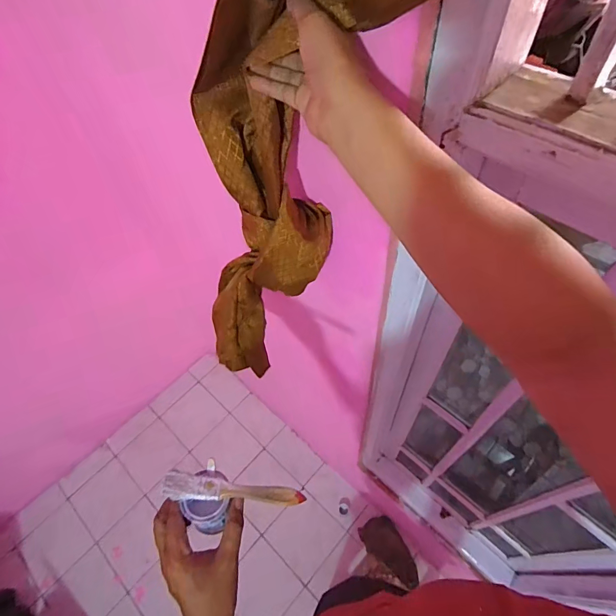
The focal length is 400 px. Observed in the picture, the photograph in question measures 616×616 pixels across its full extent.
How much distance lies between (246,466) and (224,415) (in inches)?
12.86

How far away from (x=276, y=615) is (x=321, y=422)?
0.92 meters

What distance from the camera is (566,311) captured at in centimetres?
26.2

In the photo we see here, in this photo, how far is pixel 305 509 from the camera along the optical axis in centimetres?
210.4

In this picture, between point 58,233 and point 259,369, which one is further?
point 58,233

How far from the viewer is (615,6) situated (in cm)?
29.7

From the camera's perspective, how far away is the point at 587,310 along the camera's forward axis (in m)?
0.26

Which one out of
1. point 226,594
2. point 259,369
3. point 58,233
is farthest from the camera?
point 58,233

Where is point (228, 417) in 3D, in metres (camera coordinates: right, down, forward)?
(-0.478, 0.663, 2.405)

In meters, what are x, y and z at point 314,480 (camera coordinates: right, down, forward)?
(0.038, 0.949, 2.186)

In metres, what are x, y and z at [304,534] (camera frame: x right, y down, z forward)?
(-0.017, 1.172, 2.056)

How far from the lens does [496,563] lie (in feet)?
4.70

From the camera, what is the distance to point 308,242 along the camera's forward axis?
1.869 feet

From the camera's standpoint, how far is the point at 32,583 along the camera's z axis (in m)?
2.10

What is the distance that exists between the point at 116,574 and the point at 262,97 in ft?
8.20

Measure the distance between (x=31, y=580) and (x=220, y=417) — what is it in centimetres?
125.4

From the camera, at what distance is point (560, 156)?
0.34 meters

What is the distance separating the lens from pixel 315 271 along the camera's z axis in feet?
2.03

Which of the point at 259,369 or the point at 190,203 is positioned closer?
the point at 259,369

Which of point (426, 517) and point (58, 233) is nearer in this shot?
point (426, 517)

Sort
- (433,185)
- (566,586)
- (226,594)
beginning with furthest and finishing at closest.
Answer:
(566,586)
(226,594)
(433,185)

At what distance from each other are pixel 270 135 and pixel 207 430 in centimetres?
219.3

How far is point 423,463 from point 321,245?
3.763 feet
